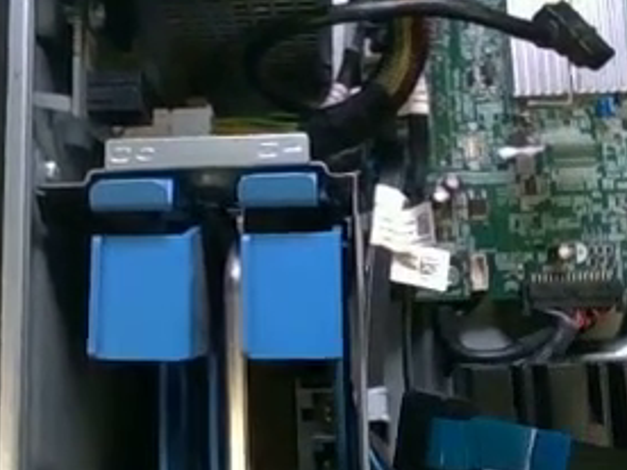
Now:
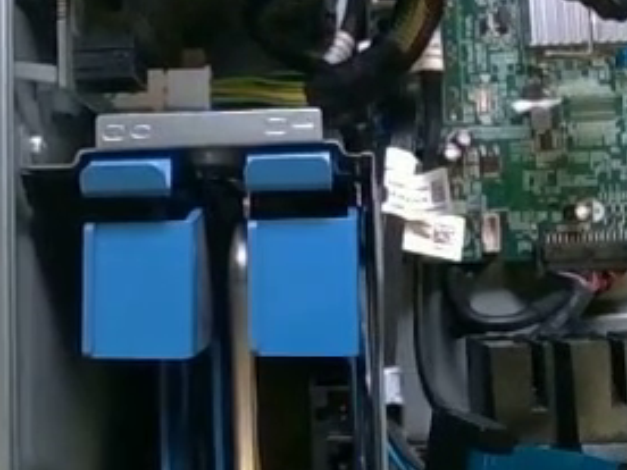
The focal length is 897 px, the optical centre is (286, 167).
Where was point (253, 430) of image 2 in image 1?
[245, 434]
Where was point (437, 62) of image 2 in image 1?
[423, 107]
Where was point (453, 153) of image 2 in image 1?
[442, 196]
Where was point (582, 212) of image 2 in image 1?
[565, 252]
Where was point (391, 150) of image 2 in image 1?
[380, 188]
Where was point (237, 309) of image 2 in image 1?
[231, 317]
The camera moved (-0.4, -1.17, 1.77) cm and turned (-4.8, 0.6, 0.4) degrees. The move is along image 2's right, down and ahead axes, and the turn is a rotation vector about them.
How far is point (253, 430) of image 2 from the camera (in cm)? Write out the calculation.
Match in image 1: (245, 434)
Lens distortion: small
Corrected for the turn = (245, 434) rotated by (4.8, -0.6, -0.4) degrees = (238, 354)
Parallax in y = 354 − 430 = -76 px
Pixels from centre = 354 − 167 = 187 px
Depth = (focal length × move down − pixels from centre × move ahead) / parallax = (897 × (-1.17) − 187 × 1.77) / (-76) = (-1049.49 − 330.99) / (-76) = -1380.48 / (-76) = 18.2 cm
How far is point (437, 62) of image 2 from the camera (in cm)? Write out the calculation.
Match in image 1: (423, 107)
Lens distortion: small
Corrected for the turn = (423, 107) rotated by (4.8, -0.6, -0.4) degrees = (414, 30)
Parallax in y = 30 − 62 = -32 px
Pixels from centre = 30 − 167 = -137 px
Depth = (focal length × move down − pixels from centre × move ahead) / parallax = (897 × (-1.17) − (-137) × 1.77) / (-32) = (-1049.49 − (-242.49)) / (-32) = -807 / (-32) = 25.2 cm
